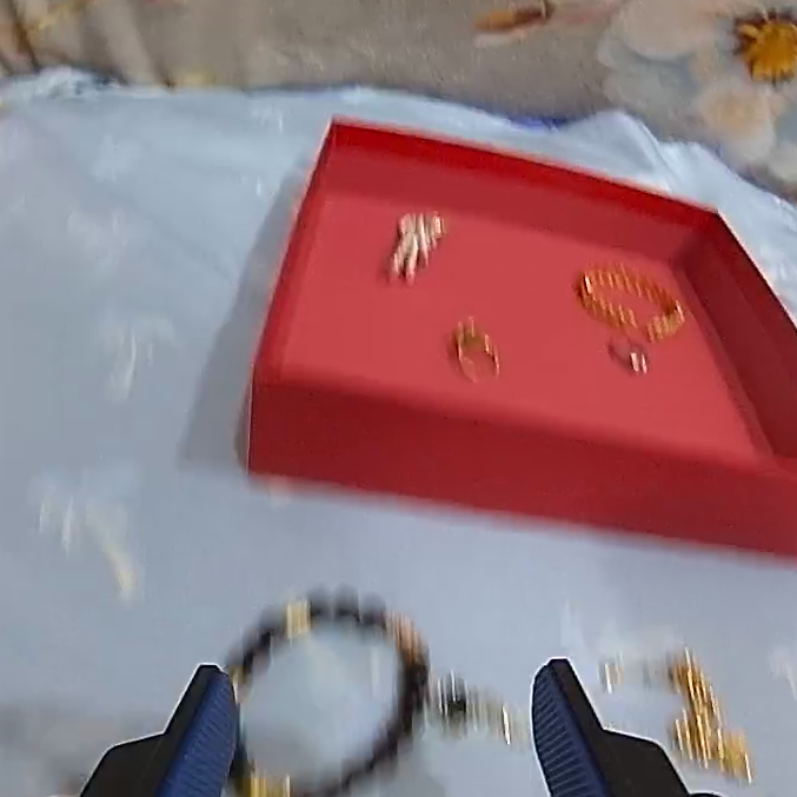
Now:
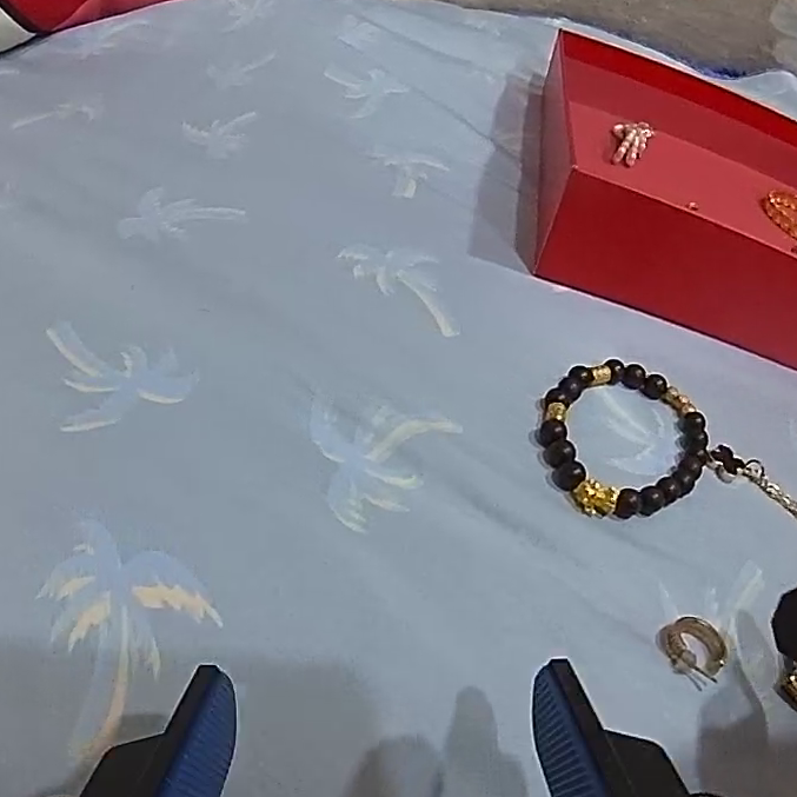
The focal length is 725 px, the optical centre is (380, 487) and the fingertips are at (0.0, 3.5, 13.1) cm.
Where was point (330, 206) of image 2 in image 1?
[36, 418]
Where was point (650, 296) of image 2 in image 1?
[391, 474]
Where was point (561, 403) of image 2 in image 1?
[239, 666]
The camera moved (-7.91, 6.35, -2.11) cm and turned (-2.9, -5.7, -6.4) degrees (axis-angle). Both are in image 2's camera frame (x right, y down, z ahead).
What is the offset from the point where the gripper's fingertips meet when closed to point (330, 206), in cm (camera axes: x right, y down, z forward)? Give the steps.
Match in image 1: (36, 418)
Lens distortion: too large to triangulate
Estimated depth ≈ 27.5 cm
Right of the camera ≈ -2.0 cm
Down from the camera ≈ -11.3 cm
Offset = (right, down, depth) - fingertips = (-2.0, -11.3, 27.5) - (0.0, 3.5, 13.1) = (-2.0, -14.8, 14.4) cm
Between the fingers? no
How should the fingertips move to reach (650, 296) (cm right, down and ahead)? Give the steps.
Match in image 1: (391, 474)
Lens distortion: too large to triangulate
Estimated depth ≈ 26.3 cm
Right of the camera ≈ 10.6 cm
Down from the camera ≈ -7.5 cm
Offset = (right, down, depth) - fingertips = (10.6, -7.5, 26.3) - (0.0, 3.5, 13.1) = (10.6, -11.0, 13.2) cm
Between the fingers? no
